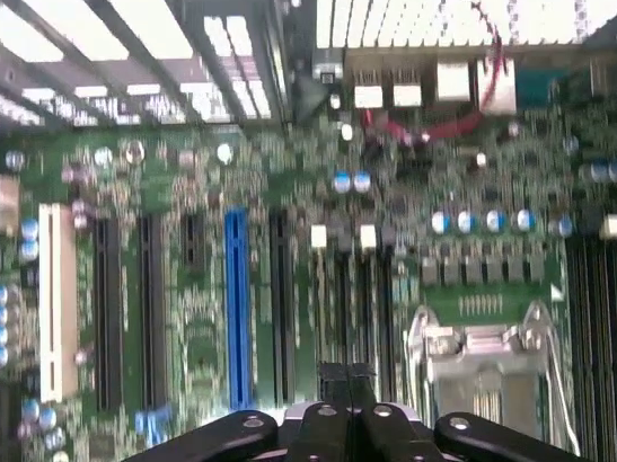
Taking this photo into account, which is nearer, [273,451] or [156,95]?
[273,451]

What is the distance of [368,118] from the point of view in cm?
21.5

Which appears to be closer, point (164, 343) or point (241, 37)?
point (241, 37)

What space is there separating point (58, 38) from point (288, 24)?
0.075 m

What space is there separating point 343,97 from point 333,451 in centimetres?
16.7

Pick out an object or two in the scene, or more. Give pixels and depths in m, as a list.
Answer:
- metal CPU socket (485, 355): 0.204 m

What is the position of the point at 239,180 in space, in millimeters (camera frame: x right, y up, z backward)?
(-33, 24, -218)

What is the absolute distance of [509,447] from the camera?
0.288 feet

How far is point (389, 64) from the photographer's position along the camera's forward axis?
7.72 inches

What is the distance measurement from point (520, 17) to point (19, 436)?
0.894 ft

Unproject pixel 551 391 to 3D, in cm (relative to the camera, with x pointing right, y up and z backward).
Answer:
(11.6, -7.7, -20.5)

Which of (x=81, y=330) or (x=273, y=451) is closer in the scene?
(x=273, y=451)

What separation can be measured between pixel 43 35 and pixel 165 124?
0.081 metres

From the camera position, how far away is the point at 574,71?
20.3 cm

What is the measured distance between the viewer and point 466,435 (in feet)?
0.308

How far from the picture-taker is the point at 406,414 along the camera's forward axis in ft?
0.363

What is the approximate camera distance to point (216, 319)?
21.3cm

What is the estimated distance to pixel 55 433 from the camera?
0.210 metres
